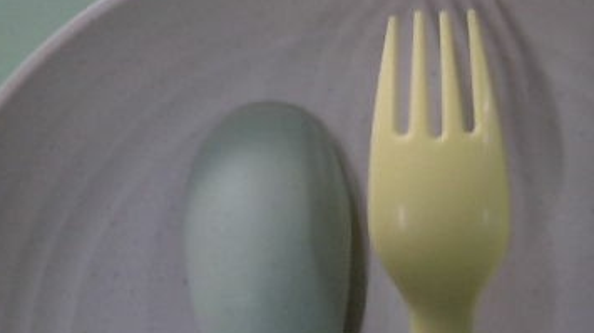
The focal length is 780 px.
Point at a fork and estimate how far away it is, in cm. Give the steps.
Location: (439, 183)
Edge pixels: (382, 263), (497, 263)
Size in the image = 497 - 382 = 115 px
Real size ~ 2.3 cm
Depth = focal length * real size / size in the image = 780 * 2.3 / 115 = 15.6 cm
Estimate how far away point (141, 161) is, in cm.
17.5
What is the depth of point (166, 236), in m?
0.177
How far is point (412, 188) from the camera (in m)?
0.152
